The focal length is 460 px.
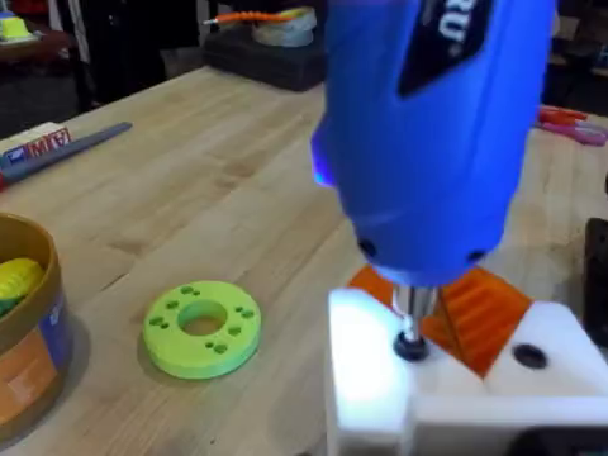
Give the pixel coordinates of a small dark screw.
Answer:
[409, 345]

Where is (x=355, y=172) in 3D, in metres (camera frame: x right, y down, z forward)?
(0.011, -0.012, 0.097)

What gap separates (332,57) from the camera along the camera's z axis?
0.092m

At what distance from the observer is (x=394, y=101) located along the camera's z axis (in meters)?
0.085

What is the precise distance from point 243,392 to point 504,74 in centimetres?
29.5

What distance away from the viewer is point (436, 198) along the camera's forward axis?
0.091 m

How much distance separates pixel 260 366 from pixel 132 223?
0.230 m

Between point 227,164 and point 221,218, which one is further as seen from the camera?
point 227,164

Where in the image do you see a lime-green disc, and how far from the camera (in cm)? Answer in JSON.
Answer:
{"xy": [202, 331], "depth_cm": 36.5}

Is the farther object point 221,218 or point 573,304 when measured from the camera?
point 221,218

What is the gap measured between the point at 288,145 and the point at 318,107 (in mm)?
161

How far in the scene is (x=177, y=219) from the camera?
0.493 m

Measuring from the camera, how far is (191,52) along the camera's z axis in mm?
2497

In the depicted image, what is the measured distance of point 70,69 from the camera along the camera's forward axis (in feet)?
10.863

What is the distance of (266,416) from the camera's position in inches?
12.32

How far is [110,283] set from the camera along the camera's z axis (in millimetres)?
411

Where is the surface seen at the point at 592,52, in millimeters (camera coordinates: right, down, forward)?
(1007, -613, 1608)

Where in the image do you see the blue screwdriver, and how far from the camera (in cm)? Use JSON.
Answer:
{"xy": [432, 127], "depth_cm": 8.4}

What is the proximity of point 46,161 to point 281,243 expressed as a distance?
1.056ft

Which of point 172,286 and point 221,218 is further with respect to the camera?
point 221,218
